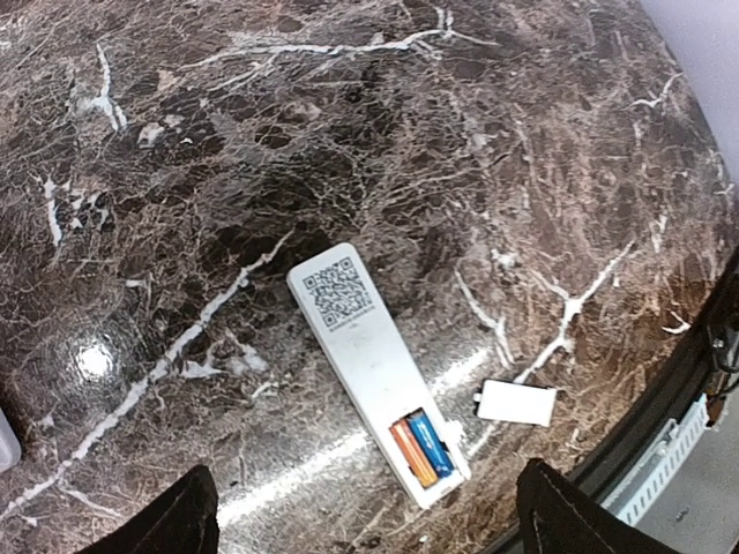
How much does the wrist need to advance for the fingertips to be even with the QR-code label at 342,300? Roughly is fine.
Looks like 0.10 m.
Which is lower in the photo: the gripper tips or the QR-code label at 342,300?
The gripper tips are lower in the photo.
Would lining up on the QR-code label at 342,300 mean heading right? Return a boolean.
false
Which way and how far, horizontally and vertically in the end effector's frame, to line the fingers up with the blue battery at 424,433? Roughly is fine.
Go 0.03 m to the right and 0.07 m down.
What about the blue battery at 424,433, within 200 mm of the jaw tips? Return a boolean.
true
